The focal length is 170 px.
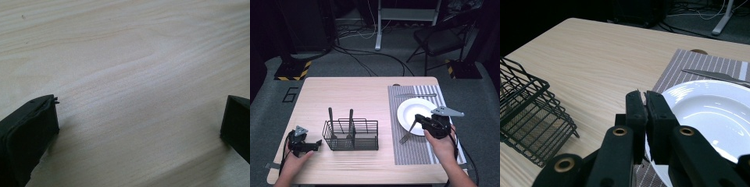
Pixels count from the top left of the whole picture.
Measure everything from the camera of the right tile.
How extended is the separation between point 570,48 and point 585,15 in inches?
50.71

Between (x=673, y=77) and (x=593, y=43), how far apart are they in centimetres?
28.5

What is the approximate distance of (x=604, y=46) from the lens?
1.683 feet

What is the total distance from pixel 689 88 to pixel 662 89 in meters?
0.066

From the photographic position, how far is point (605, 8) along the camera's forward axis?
1683 mm

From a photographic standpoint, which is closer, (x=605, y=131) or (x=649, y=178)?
(x=649, y=178)

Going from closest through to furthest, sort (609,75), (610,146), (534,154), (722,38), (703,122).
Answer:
(610,146) → (534,154) → (703,122) → (609,75) → (722,38)

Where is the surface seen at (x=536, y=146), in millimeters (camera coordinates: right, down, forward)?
(-158, 94, 305)

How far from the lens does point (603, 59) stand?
1.521 feet

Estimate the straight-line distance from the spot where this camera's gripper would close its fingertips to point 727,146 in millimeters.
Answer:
213

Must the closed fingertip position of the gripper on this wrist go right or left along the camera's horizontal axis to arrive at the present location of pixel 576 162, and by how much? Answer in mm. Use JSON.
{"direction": "left", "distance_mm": 27}

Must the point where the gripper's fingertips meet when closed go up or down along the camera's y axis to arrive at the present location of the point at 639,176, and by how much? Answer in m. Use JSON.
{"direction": "down", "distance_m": 0.114}

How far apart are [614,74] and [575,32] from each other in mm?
302

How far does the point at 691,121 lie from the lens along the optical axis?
28.6 centimetres

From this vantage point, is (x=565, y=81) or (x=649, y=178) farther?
(x=565, y=81)

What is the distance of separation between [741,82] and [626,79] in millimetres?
236

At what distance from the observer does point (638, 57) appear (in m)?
0.448

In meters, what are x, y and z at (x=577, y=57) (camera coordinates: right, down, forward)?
(-0.136, -0.105, 0.491)

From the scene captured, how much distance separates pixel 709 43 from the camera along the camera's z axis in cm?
44.8

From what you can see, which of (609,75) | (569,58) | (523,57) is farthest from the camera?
(523,57)

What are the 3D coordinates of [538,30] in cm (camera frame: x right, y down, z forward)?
(-66.1, -48.3, 129.2)

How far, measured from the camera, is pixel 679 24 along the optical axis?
178.8 cm

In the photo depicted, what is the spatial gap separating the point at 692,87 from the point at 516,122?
0.350m

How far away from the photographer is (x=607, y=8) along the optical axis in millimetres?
1708

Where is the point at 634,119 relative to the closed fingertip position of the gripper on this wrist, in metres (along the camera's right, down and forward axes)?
(-0.007, 0.005, -0.035)

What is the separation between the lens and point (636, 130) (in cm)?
7.7

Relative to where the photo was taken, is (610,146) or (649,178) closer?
(610,146)
